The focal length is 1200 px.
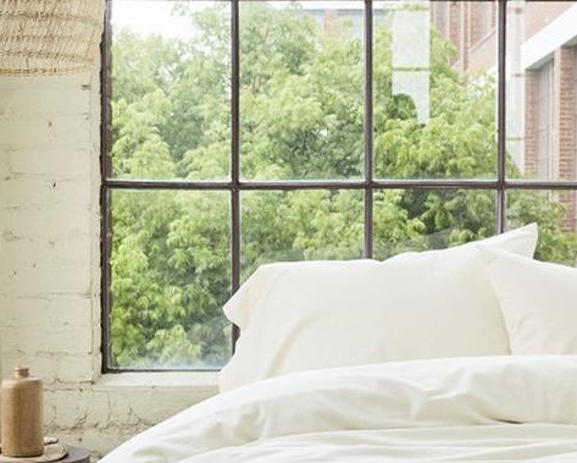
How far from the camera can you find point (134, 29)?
3792 millimetres

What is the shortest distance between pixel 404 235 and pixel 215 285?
61 cm

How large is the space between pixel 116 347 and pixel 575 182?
5.03 feet

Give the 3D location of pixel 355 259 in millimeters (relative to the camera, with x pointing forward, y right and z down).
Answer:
(3677, 206, 86)

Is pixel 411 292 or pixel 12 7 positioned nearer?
pixel 12 7

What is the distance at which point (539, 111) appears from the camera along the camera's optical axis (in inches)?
149

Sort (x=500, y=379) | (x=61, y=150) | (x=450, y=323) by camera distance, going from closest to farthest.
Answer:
(x=500, y=379) < (x=450, y=323) < (x=61, y=150)

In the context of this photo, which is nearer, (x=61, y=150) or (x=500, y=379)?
(x=500, y=379)

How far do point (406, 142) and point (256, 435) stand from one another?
1.68 m

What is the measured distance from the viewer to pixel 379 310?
10.1 feet

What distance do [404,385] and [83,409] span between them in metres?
1.50

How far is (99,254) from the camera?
12.1ft

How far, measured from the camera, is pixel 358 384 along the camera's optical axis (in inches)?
94.2

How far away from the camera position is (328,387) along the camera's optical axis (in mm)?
2379

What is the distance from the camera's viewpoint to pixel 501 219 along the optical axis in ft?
12.2

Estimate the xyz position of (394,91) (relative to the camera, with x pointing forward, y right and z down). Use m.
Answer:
(3.78, 0.33, -0.44)

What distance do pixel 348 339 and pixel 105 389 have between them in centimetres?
91

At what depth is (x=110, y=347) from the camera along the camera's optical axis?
3.77 metres

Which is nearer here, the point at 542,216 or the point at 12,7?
the point at 12,7

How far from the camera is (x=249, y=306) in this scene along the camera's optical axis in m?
3.28

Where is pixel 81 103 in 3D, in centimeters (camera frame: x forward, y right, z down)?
(361, -62, -38)

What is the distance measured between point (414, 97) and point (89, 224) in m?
1.08

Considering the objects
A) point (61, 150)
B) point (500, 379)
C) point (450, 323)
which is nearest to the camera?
point (500, 379)
